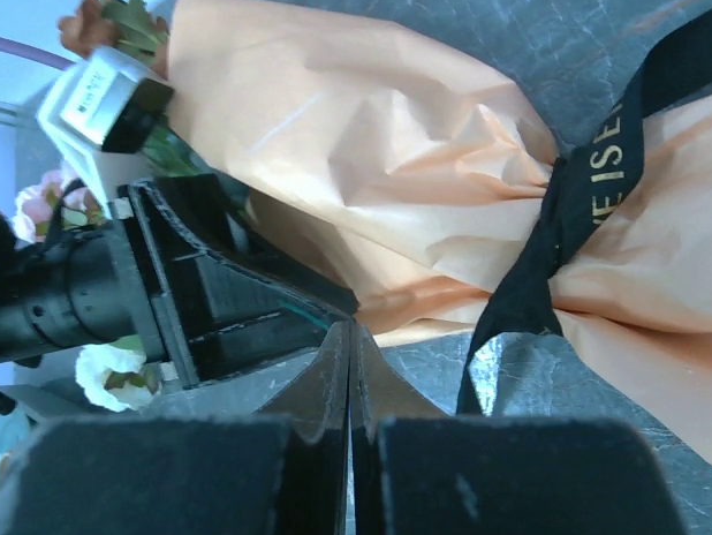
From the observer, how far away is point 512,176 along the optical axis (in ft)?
0.625

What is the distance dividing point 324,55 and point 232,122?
5.5cm

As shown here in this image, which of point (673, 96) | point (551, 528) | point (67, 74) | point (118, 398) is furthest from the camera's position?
point (118, 398)

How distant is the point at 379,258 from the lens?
24.3cm

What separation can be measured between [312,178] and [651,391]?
5.88 inches

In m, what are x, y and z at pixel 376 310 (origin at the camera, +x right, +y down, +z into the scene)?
(0.011, 0.024, 0.255)

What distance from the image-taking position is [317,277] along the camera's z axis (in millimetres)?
270

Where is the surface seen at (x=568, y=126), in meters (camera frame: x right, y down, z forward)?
(0.100, -0.066, 0.210)

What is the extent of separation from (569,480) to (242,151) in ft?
0.691

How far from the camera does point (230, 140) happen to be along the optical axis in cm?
22.1

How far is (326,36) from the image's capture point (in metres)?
0.213

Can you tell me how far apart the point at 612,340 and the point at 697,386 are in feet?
0.092

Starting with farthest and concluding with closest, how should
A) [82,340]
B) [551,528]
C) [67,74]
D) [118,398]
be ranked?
[118,398]
[82,340]
[67,74]
[551,528]

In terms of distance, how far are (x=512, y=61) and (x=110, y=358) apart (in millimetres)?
382

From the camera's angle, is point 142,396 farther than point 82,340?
Yes

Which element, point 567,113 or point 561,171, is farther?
point 567,113

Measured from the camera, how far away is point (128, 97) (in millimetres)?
202

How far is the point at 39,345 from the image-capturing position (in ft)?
0.762

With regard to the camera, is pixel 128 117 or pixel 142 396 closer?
pixel 128 117

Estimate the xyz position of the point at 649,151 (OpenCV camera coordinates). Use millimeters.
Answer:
(114, -45, 173)

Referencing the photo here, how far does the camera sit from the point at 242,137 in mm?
217

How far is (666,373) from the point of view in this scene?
0.144 meters

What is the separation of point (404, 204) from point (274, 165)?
0.063 m
